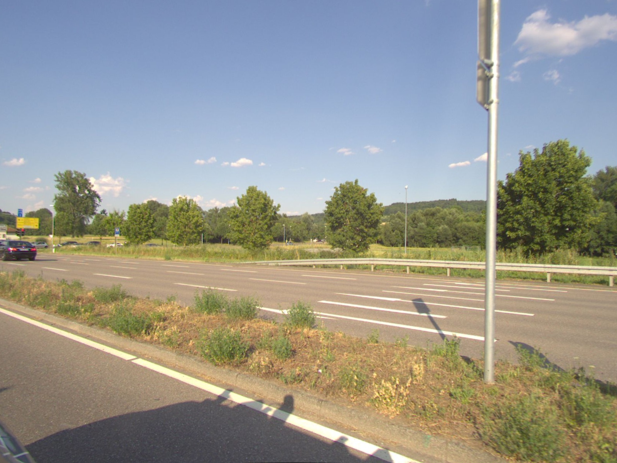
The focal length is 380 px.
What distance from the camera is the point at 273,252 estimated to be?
31.3m

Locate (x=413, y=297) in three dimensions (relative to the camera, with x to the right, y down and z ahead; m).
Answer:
(2.92, 1.80, 10.90)

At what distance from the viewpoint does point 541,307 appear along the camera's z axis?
376 inches

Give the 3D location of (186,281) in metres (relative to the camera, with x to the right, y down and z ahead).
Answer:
(-4.58, 1.84, 14.28)

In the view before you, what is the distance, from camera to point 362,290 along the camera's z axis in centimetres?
1284

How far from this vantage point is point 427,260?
912 inches

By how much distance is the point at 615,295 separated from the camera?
1303 cm

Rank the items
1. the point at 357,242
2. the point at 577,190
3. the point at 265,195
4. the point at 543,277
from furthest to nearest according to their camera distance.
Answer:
the point at 265,195 → the point at 357,242 → the point at 577,190 → the point at 543,277

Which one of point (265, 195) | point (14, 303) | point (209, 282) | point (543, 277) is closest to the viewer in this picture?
point (14, 303)

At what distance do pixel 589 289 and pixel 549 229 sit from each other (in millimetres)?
13911

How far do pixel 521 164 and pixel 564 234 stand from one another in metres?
5.75

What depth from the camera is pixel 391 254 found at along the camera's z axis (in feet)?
82.8

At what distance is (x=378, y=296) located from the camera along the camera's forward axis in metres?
11.1

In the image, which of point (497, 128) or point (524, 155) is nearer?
point (497, 128)

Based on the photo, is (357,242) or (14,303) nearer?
(14,303)

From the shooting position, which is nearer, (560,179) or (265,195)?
(560,179)

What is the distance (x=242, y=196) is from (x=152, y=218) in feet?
88.1

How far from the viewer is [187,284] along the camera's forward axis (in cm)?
1299

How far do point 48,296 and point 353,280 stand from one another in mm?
11670

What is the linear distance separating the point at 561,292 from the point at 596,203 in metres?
16.0

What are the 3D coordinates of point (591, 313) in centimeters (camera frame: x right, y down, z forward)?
(629, 177, 883)

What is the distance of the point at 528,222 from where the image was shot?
1059 inches

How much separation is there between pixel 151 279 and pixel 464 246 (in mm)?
16172
